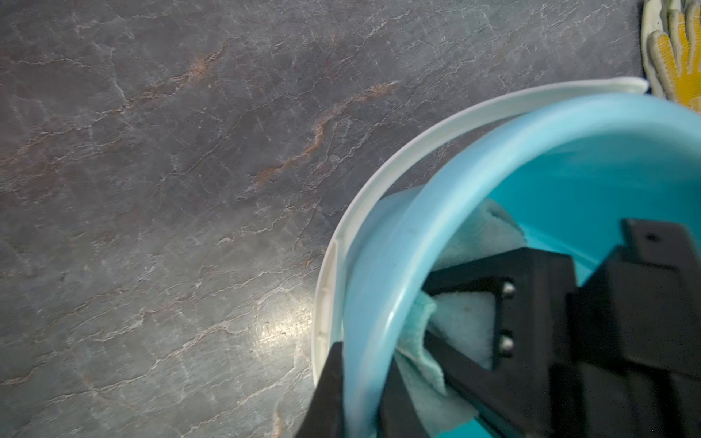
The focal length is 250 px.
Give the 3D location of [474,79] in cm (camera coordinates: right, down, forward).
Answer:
(13.6, -14.4, 27.7)

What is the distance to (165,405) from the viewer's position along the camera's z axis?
21.9 centimetres

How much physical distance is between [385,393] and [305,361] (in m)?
0.21

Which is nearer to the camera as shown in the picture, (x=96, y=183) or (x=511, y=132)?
(x=511, y=132)

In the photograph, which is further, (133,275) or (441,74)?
(441,74)

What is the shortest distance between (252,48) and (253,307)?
22.3cm

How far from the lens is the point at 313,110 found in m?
0.24

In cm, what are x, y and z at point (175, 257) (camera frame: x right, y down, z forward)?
(-15.5, 3.4, 21.5)

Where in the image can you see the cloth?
(470, 239)

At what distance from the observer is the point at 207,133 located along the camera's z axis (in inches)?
8.53

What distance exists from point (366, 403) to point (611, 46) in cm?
49.8

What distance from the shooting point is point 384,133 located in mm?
255

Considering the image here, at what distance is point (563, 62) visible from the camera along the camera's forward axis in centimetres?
30.6

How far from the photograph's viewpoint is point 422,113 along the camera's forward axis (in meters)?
0.26

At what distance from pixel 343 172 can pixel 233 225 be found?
0.11 metres

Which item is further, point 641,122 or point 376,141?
point 376,141

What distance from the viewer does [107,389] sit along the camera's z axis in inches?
8.18

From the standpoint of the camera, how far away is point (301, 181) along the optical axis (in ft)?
0.78
